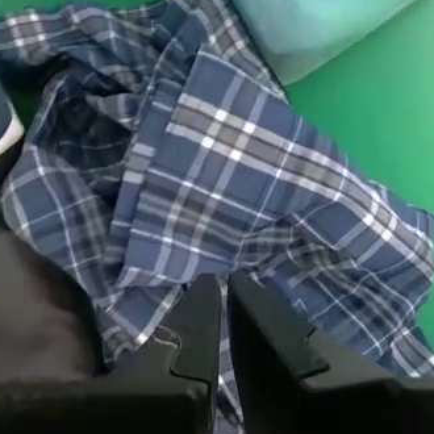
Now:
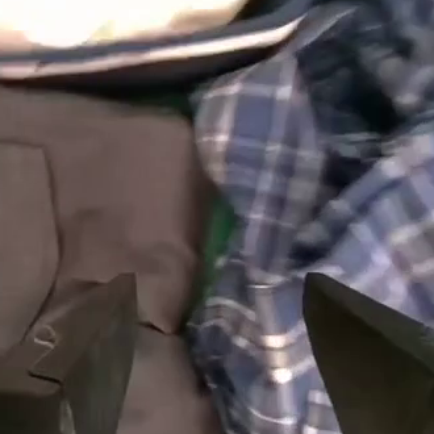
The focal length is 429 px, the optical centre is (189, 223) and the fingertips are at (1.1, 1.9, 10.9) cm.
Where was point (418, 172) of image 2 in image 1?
[151, 170]
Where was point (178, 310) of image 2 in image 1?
[86, 358]
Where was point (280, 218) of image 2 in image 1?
[92, 255]
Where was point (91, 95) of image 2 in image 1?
out of view
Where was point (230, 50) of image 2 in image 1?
out of view
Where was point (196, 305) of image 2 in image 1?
[102, 345]
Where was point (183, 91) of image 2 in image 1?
out of view
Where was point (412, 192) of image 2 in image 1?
[157, 183]
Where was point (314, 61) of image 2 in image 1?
[72, 122]
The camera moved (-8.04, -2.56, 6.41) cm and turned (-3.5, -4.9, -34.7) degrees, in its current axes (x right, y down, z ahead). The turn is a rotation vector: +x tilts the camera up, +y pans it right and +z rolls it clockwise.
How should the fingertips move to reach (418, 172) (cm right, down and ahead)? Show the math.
In image 1: (151, 170)
Lens distortion: small
Corrected for the turn = (151, 170) rotated by (3.5, 4.9, 34.7) degrees = (230, 143)
Disparity in x = 230 - 418 = -188 px
Pixels from centre = 230 - 189 = 41 px
Depth = (focal length × move right - pixels from centre × move ahead) / disparity = (429 × (-8.04) - 41 × 6.41) / (-188) = (-3449.16 - 262.81) / (-188) = -3711.97 / (-188) = 19.7 cm
Right of the camera = (x - centre x) × depth / focal length = (418 - 189) × 19.7 / 429 = 10.5 cm
Down from the camera = (y - centre y) × depth / focal length = (172 - 223) × 19.7 / 429 = -2.3 cm
Offset = (right, down, depth) - fingertips = (10.5, -2.3, 19.7) - (1.1, 1.9, 10.9) = (9.4, -4.2, 8.8) cm
Would closing now pinch that exact spot? no
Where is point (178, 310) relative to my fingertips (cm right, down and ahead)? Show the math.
In image 1: (86, 358)
Lens distortion: small
Corrected for the turn = (86, 358) rotated by (3.5, 4.9, 34.7) degrees = (74, 260)
Disparity in x = 74 - 178 = -104 px
Pixels from centre = 74 - 189 = -115 px
Depth = (focal length × move right - pixels from centre × move ahead) / disparity = (429 × (-8.04) - (-115) × 6.41) / (-104) = (-3449.16 - (-737.15)) / (-104) = -2712.01 / (-104) = 26.1 cm
Right of the camera = (x - centre x) × depth / focal length = (178 - 189) × 26.1 / 429 = -0.7 cm
Down from the camera = (y - centre y) × depth / focal length = (310 - 223) × 26.1 / 429 = 5.3 cm
Offset = (right, down, depth) - fingertips = (-0.7, 5.3, 26.1) - (1.1, 1.9, 10.9) = (-1.8, 3.4, 15.2) cm
Would closing now pinch that exact spot? no
